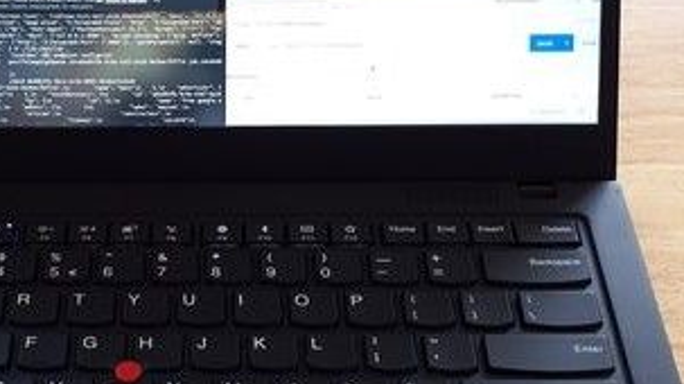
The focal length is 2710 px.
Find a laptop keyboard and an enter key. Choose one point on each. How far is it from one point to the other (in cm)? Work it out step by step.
Laptop keyboard: pixel (183, 353), depth ≈ 90.4 cm
Enter key: pixel (549, 353), depth ≈ 89.6 cm
Difference across the image ≈ 12.1 cm
Depth difference = 90.4 − 89.6 = 0.8 cm
Straight-line distance = √(difference across the image² + depth difference²) = √(12.1² + 0.8²) = 12.1 cm
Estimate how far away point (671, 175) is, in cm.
102.0
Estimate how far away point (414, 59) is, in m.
0.96
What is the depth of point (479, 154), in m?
0.96
